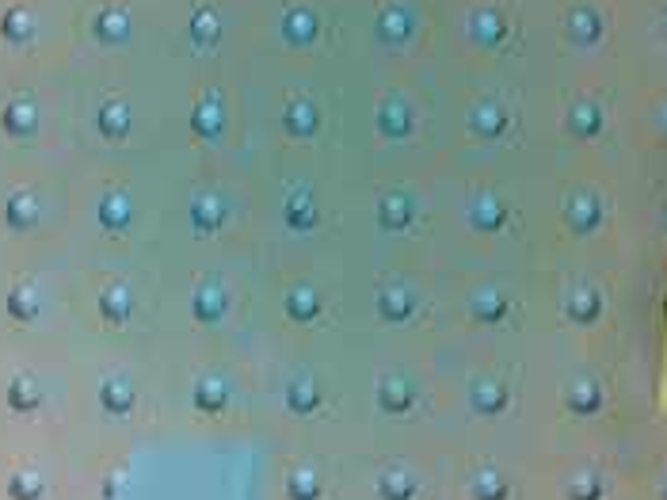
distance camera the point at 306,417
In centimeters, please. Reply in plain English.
The point at 306,417 is at a depth of 32.1 cm.

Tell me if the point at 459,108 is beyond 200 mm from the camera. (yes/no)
Yes

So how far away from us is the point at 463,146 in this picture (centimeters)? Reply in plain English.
The range from the camera to the point at 463,146 is 31.3 cm.

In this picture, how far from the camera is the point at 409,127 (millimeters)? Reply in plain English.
Measured from the camera, the point at 409,127 is 313 mm away.

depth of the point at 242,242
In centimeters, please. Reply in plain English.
The point at 242,242 sits 31.5 cm from the camera.

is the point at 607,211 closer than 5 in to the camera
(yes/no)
No

